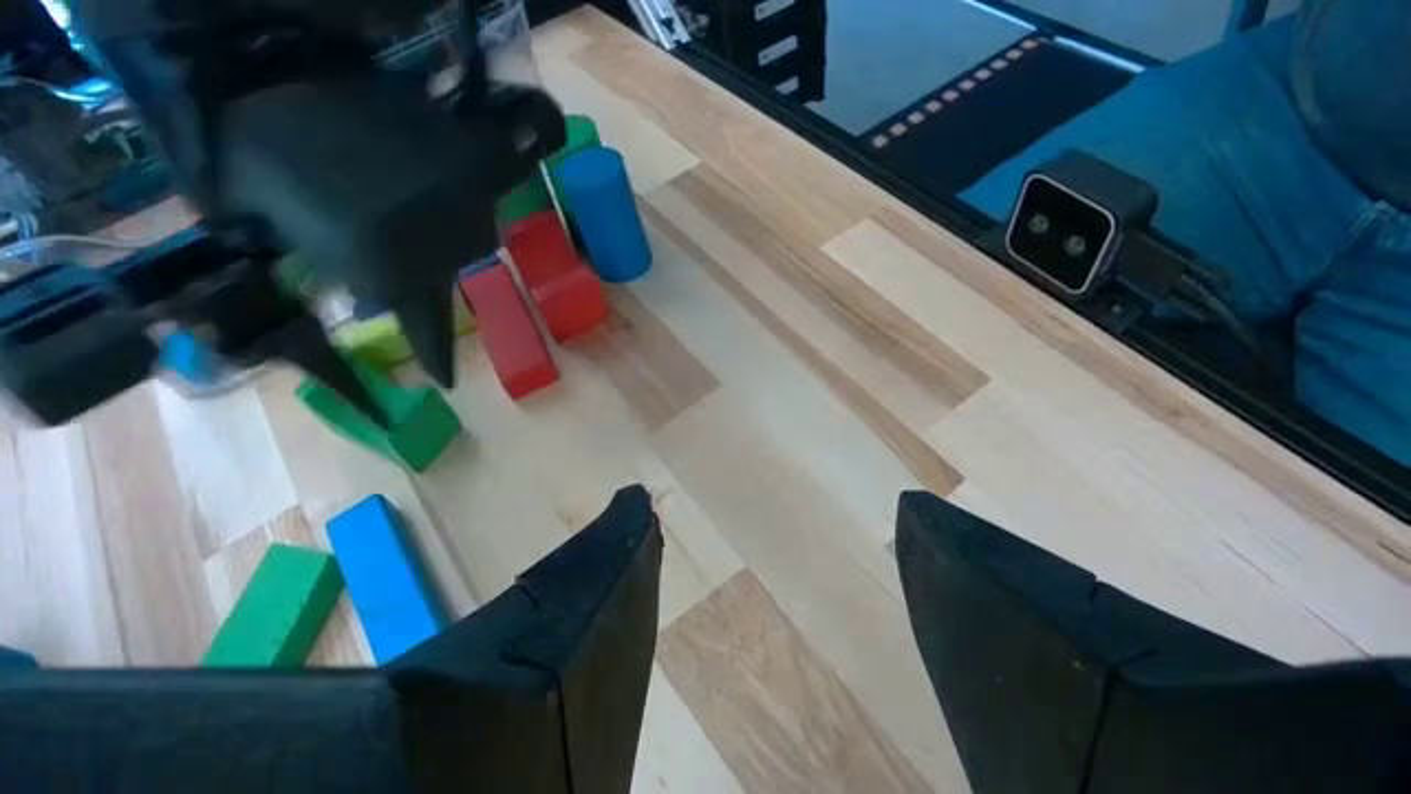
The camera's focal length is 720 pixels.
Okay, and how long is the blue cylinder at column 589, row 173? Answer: about 6.4 cm
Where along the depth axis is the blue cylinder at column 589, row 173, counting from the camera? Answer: about 32.0 cm
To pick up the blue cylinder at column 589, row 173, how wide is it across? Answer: about 2.9 cm
